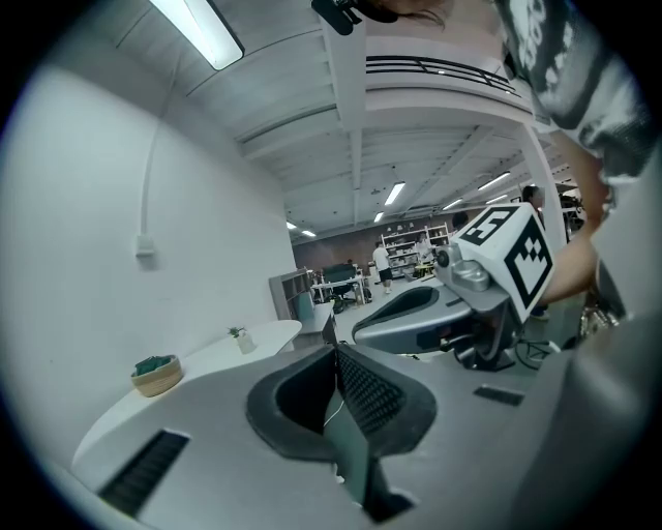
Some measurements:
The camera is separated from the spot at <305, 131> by 1.3 meters.
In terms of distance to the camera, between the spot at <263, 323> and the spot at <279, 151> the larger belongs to the spot at <279, 151>.
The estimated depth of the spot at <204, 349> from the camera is 0.7 meters.
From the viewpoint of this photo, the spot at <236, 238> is 1.2 meters away.
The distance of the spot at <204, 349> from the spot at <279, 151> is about 2.3 meters.
